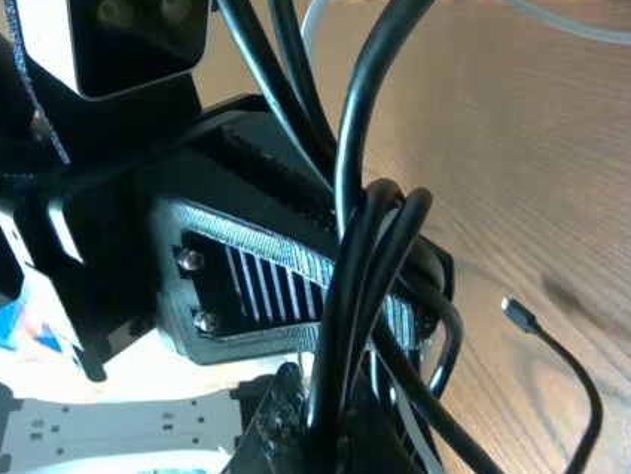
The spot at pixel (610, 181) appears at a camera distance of 25 centimeters.
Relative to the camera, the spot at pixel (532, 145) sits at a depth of 31 centimeters.
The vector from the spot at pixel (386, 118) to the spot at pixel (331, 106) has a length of 20 centimeters.
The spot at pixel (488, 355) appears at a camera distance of 36 centimeters.
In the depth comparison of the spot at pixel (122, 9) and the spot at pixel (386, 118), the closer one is the spot at pixel (122, 9).
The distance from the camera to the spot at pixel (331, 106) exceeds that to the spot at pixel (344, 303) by 62 centimeters.
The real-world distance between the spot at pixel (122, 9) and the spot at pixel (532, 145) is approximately 27 centimeters.
